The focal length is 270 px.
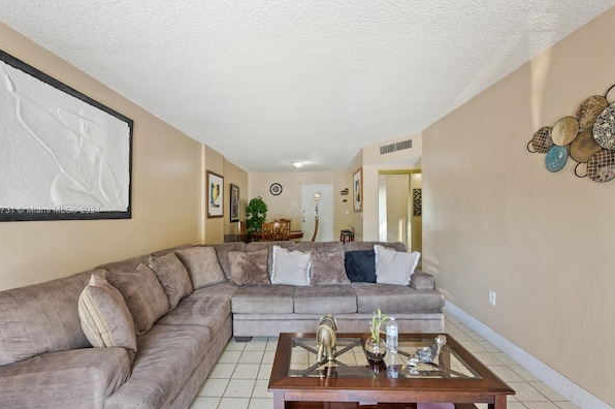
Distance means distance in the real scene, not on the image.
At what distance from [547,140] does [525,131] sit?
214 mm

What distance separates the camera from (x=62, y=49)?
68.5 inches

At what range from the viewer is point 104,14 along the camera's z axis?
1.46m

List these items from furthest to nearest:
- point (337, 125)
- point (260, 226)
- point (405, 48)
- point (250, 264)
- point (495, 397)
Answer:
1. point (260, 226)
2. point (337, 125)
3. point (250, 264)
4. point (405, 48)
5. point (495, 397)

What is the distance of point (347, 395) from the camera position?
1.22 m

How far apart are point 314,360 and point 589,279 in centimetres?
176

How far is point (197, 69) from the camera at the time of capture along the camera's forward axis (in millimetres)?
2062

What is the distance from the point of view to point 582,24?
1.75 meters

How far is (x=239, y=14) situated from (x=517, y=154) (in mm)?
2305

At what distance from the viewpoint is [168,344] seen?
156cm

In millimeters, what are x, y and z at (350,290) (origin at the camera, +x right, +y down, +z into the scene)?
(420, 863, 2665)

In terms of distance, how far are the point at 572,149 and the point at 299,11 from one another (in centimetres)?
193

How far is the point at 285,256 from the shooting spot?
2.93 meters

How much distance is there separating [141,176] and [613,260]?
3.64 m

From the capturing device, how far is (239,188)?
6446 millimetres

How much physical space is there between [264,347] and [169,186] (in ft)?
7.06

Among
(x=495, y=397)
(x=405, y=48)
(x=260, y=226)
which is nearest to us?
(x=495, y=397)

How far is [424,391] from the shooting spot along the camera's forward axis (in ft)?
4.01

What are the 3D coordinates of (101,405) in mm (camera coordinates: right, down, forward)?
(-886, 862, 1095)

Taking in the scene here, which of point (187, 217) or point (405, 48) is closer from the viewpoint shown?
point (405, 48)

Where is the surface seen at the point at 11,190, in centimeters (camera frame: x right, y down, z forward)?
(-170, -8, 147)

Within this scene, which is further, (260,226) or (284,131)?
(260,226)

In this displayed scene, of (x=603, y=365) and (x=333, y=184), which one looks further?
(x=333, y=184)
